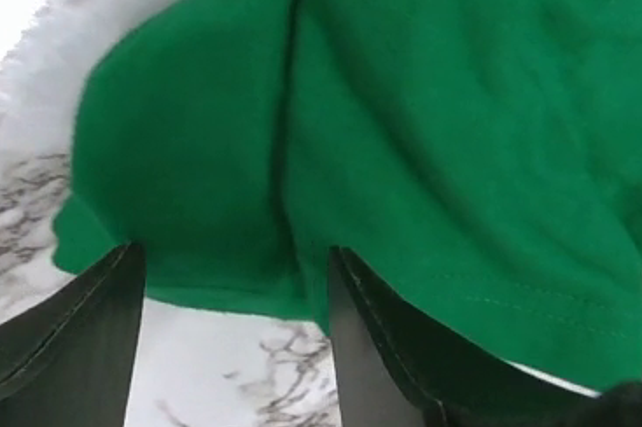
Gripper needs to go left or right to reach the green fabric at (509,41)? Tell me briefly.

I'm going with right.

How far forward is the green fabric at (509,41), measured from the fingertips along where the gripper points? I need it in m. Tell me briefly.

Close to 0.033 m.

